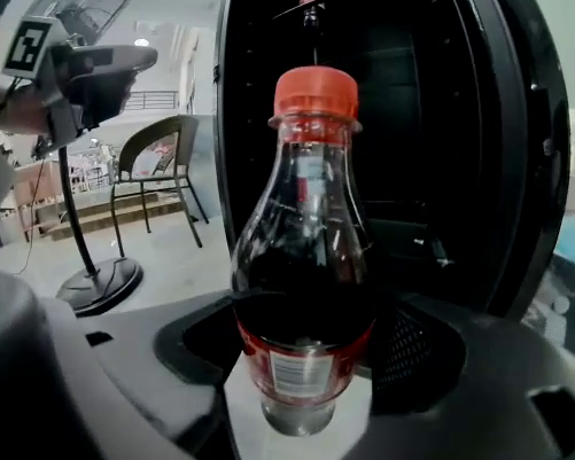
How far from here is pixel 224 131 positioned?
246 mm

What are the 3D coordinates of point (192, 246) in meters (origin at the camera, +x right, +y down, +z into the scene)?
(-0.519, 0.097, 0.900)

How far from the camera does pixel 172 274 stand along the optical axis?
647 mm

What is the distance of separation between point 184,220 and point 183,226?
178 mm

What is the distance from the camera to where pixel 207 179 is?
132.8 centimetres

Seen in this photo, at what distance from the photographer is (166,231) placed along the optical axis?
114.1cm

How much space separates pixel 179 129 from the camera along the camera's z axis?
726mm

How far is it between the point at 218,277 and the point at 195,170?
1011mm

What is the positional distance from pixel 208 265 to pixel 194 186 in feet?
2.825

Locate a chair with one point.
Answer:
(158,164)

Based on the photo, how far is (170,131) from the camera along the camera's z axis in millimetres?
684

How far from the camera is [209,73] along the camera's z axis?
194.1 centimetres

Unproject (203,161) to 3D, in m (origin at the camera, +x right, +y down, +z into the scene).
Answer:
(-0.690, -0.539, 1.268)

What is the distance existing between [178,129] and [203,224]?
72.1 cm

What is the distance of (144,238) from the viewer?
3.354 ft

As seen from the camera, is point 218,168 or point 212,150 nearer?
point 218,168

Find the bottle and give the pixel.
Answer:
[302,263]
